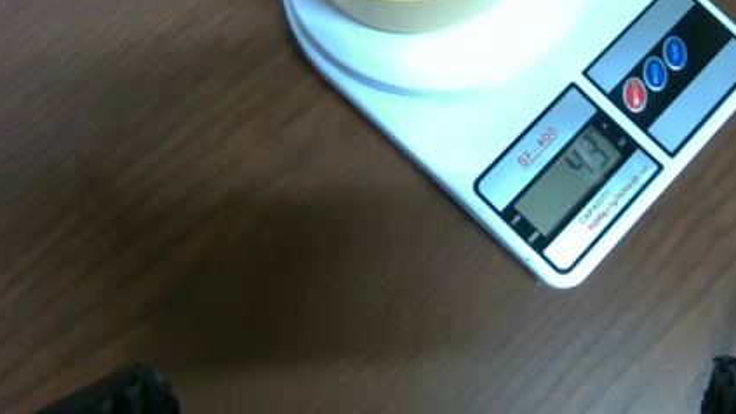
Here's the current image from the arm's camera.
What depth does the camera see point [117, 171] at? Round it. The distance between the lens and point [117, 171] is 28 cm.
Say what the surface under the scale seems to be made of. It seems to be made of dark brown wood or a wood-look laminate.
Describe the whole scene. A white digital kitchen scale sits on a dark brown wood-grain surface, toward the upper right of the view. A pale round object, only partly in view, rests on the scale's platform. Dark gripper parts show at the bottom corners.
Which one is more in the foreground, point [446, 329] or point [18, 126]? In the depth comparison of point [446, 329] and point [18, 126], the closer one is point [446, 329].
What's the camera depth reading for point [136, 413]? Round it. Point [136, 413] appears at a camera distance of 9 cm.
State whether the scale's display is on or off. On, showing a reading
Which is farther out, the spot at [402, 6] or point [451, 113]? Of the two, the spot at [402, 6] and point [451, 113], the farther is point [451, 113].
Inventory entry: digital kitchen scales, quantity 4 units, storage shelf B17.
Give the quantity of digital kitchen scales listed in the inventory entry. The entry lists 4 units.
